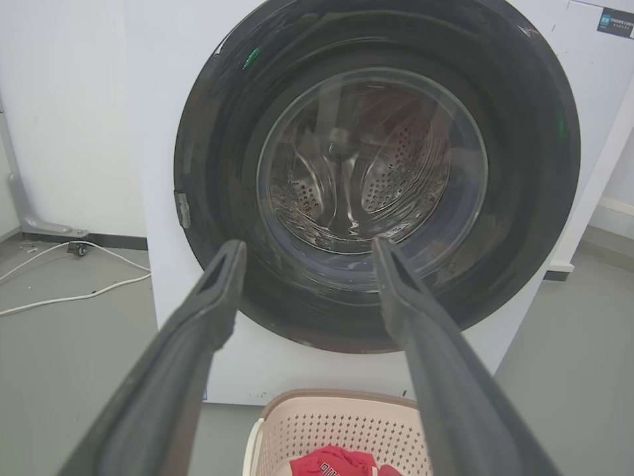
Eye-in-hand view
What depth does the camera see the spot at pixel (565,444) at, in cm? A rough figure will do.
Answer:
66 centimeters
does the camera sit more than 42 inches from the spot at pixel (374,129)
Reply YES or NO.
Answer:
NO
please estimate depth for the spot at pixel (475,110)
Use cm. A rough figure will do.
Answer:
37 centimeters
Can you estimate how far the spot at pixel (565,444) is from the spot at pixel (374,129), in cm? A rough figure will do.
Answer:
76 centimeters
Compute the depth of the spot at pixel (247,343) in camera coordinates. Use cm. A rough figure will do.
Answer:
56 centimeters
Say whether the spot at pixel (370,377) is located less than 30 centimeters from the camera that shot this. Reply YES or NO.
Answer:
NO
